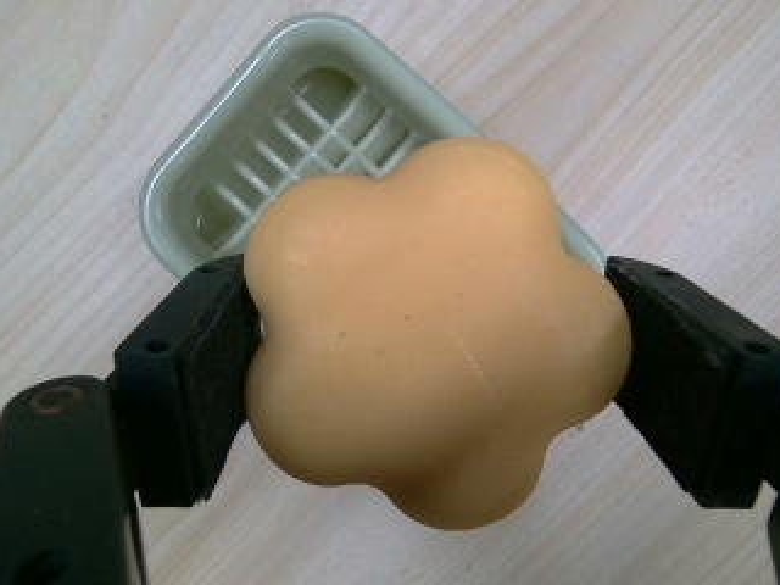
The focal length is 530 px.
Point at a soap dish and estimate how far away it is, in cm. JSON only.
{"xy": [325, 108], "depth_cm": 16.2}
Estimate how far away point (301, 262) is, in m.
0.08
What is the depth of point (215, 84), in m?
0.17
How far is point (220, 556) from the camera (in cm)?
18.2
